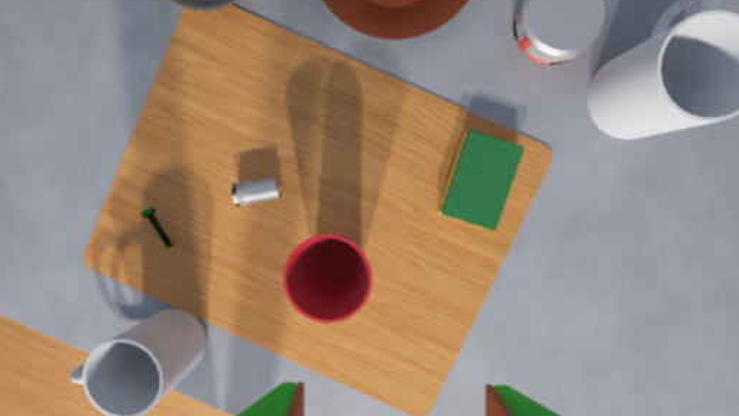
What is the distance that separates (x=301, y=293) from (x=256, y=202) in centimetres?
12.4

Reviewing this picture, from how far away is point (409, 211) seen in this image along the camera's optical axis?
441mm

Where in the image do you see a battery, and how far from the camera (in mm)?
[256,191], 414 mm

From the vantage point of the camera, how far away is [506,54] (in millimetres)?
437

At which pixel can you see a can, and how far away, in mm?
(560, 18), 402 mm

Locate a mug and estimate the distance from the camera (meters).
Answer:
(133,371), 0.412 meters

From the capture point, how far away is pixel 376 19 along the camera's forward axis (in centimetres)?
42.4

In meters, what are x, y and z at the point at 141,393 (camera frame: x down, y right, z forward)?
(0.195, -0.241, 0.391)

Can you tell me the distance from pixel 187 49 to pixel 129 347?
1.121 ft

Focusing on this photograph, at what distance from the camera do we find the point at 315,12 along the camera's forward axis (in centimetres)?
43.5

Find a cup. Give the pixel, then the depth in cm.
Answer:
(327, 279), 43.7 cm

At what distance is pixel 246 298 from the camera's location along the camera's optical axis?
444 millimetres

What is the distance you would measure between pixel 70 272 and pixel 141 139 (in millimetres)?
182

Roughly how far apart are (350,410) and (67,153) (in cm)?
45.2

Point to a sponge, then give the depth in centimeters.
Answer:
(480, 179), 41.6 centimeters

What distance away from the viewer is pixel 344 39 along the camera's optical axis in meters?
0.436

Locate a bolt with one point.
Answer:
(156,226)

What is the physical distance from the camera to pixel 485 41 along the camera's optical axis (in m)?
0.437

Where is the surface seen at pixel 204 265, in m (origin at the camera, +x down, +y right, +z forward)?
(0.067, -0.194, 0.443)

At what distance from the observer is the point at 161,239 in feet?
1.448
